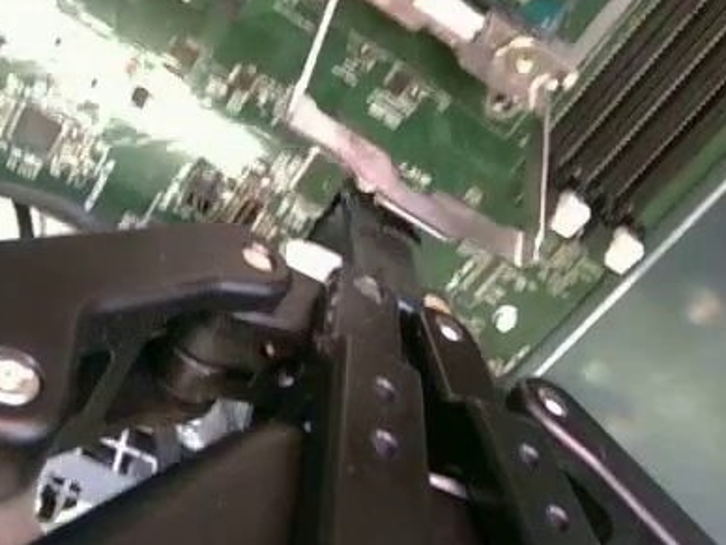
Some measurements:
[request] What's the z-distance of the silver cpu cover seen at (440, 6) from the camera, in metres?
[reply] About 0.182 m from the camera.
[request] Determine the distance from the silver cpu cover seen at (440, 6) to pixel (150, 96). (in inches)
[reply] They're about 3.0 in apart.
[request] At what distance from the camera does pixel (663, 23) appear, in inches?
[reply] Roughly 7.5 in from the viewpoint.
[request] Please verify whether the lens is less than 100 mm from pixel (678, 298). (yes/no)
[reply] no
